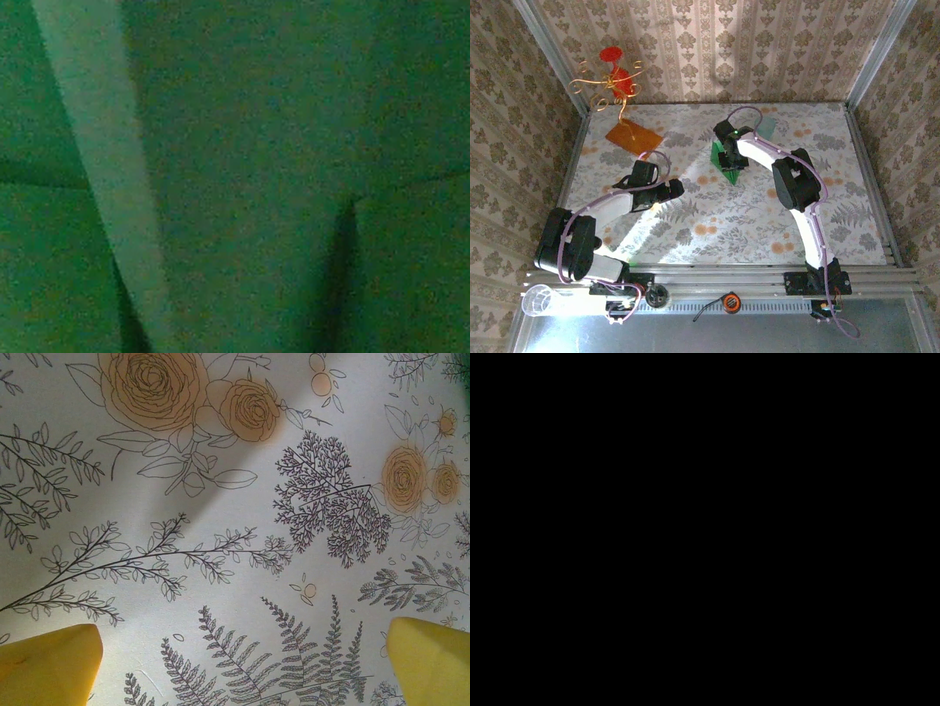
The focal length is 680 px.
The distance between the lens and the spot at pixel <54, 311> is 9.1 cm.
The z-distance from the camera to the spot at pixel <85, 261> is 8.9 cm.
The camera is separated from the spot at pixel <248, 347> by 8.1 cm.
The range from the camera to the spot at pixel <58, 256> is 8.8 cm.
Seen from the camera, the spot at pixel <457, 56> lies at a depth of 8.1 cm.
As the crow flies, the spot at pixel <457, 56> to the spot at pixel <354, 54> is 1.3 cm.
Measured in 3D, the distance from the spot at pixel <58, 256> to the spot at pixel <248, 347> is 2.7 cm.
